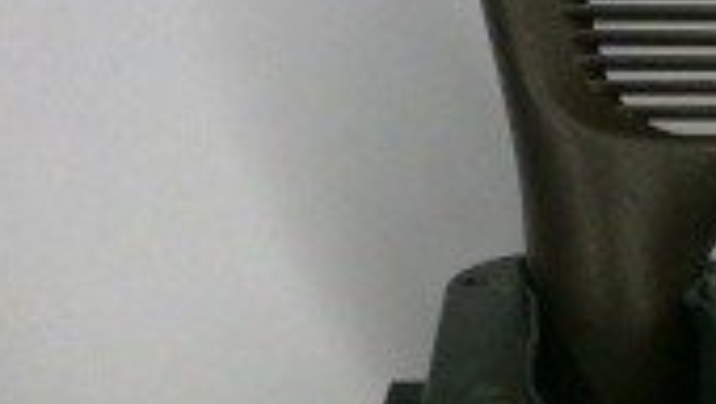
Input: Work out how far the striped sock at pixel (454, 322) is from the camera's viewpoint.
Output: This photo doesn't show any striped sock.
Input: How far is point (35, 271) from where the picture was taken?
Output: Point (35, 271) is at a depth of 0.167 m.
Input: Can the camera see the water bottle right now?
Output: no
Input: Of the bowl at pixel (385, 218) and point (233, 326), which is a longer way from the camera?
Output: I don't see the bowl anywhere in the frame.
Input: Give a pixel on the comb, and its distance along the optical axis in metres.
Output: (697, 31), 0.078 m
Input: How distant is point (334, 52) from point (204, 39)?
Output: Straight-line distance, point (204, 39) to point (334, 52): 0.024 m.
